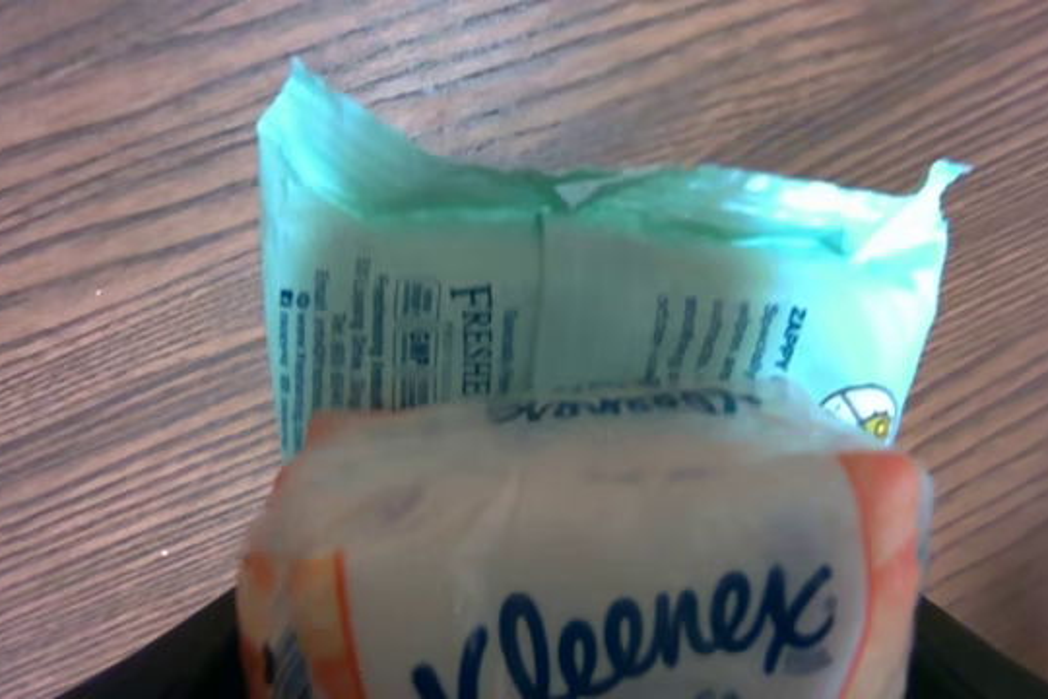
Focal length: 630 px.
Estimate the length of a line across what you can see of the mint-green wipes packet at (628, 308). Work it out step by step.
Real size ≈ 18.9 cm
Edge pixels: (265, 255), (921, 352)
Size in the image = √((921 - 265)² + (352 - 255)²) = 663 px
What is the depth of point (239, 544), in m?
0.175
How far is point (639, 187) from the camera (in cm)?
16.9
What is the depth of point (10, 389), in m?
0.158
